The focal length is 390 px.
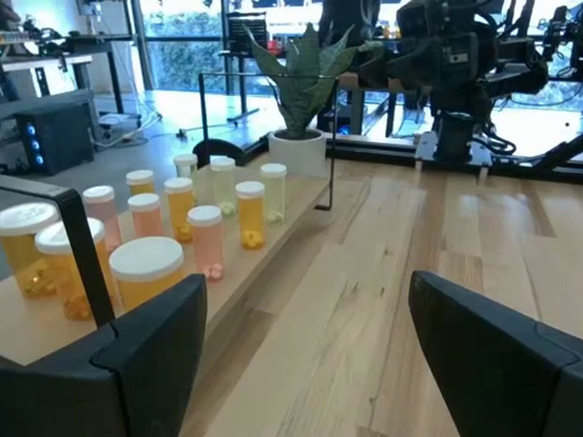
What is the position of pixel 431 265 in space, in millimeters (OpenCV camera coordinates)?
(155, 52, 444)

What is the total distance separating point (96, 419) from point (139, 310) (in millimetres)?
29

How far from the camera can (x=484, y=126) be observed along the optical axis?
0.69 meters

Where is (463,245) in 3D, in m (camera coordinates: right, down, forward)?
(0.206, 0.033, 0.483)

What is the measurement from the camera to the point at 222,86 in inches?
141.23

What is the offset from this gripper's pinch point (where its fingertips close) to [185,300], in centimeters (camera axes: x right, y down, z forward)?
(-2.8, -0.2, -2.5)

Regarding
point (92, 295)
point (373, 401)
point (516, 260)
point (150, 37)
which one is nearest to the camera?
point (92, 295)

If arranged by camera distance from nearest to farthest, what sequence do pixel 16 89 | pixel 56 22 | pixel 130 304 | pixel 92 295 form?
1. pixel 92 295
2. pixel 130 304
3. pixel 16 89
4. pixel 56 22

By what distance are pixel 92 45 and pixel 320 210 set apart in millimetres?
3448

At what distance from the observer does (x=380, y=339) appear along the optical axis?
34.1 cm

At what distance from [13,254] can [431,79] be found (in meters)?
0.52

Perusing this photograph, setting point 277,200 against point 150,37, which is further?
point 150,37

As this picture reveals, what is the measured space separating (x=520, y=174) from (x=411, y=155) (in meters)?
0.18

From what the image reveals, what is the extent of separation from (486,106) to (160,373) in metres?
0.69

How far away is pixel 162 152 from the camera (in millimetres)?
3105

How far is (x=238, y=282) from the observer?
0.34 meters

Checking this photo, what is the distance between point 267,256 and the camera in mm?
378

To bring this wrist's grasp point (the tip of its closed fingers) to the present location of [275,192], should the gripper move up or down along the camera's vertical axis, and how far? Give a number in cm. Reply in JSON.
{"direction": "up", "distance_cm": 4.7}

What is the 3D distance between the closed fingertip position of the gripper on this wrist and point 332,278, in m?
0.32

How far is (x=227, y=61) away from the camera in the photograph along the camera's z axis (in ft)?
11.34

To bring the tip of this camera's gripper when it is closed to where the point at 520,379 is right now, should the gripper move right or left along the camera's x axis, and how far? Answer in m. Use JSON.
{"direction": "right", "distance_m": 0.034}

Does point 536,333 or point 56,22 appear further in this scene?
point 56,22

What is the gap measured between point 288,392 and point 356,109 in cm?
161.6

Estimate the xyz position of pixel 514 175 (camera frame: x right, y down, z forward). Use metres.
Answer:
(0.380, -0.074, 0.688)

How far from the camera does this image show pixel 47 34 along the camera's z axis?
2981 millimetres

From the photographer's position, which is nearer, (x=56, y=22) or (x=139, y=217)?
(x=139, y=217)

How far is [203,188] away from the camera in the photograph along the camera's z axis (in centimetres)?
51.7
